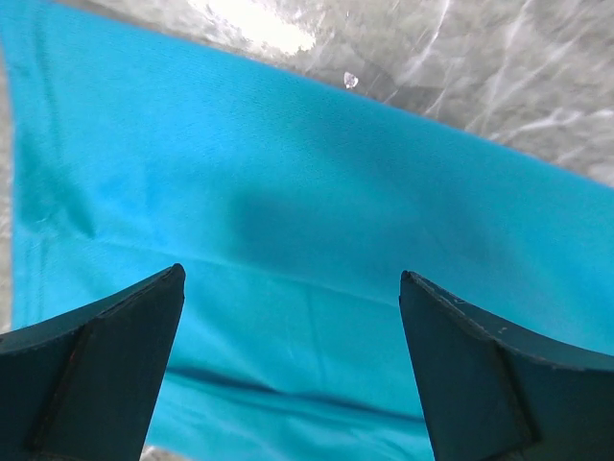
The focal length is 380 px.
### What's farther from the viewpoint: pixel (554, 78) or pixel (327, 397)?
Pixel (327, 397).

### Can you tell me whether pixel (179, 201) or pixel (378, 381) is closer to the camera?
Pixel (179, 201).

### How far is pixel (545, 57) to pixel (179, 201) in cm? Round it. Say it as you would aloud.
Eighteen centimetres.

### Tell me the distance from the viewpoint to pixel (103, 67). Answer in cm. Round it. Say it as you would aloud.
Seventeen centimetres.

